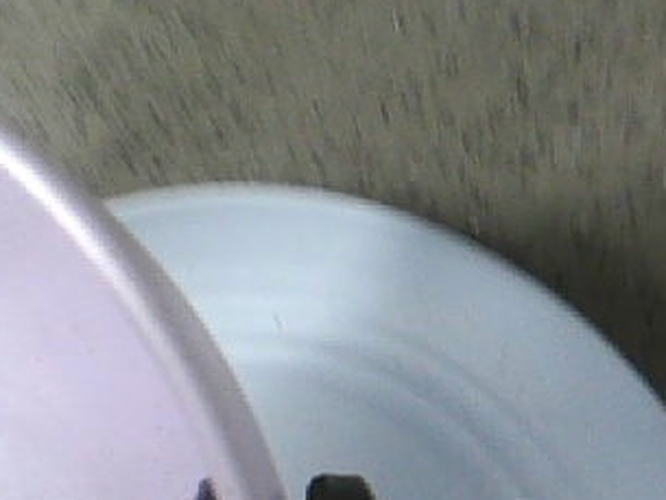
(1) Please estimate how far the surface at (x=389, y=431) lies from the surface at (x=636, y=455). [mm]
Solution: Roughly 51 mm.
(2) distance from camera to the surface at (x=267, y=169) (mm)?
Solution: It's roughly 291 mm from the lens.
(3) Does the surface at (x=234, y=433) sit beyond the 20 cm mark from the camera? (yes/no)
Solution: No
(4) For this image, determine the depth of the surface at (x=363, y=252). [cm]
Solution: The surface at (x=363, y=252) sits about 24.6 cm away.
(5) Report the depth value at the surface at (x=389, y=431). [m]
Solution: Roughly 0.236 m.
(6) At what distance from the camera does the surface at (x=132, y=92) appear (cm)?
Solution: 31.1 cm.
